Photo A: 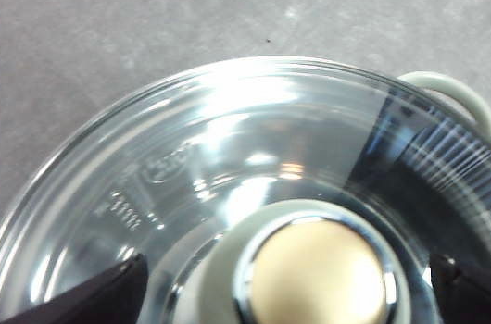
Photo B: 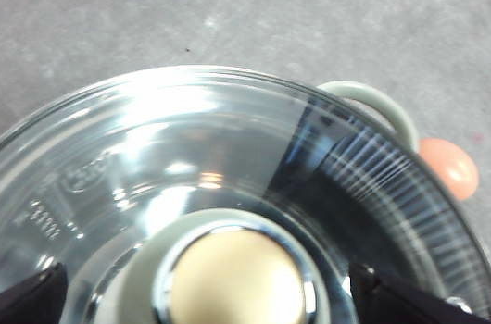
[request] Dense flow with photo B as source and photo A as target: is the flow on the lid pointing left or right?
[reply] Right
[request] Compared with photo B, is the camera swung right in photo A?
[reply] No
